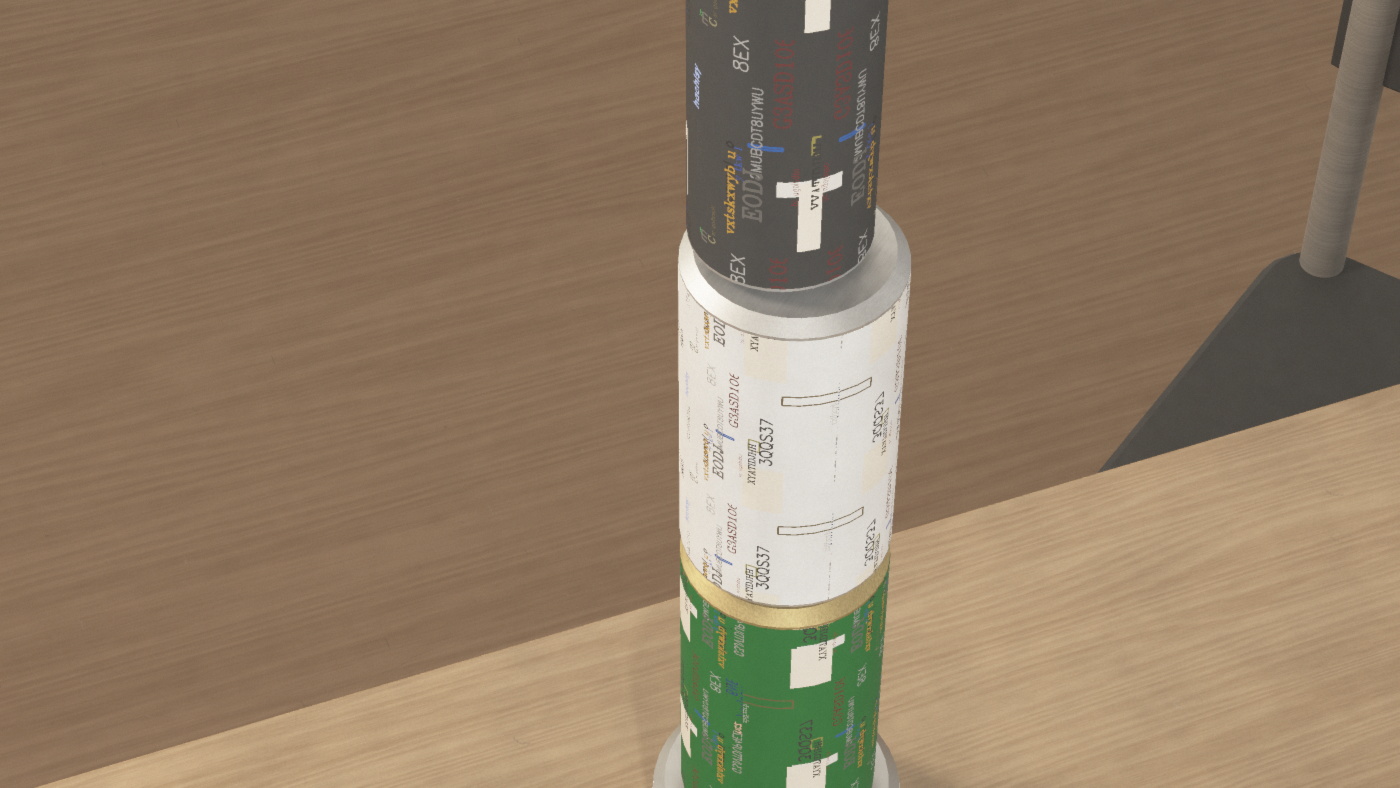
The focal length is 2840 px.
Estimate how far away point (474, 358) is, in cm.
239.9
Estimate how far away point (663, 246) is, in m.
2.498
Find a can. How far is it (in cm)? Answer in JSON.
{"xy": [791, 425], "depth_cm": 80.7}
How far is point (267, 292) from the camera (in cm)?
245.6
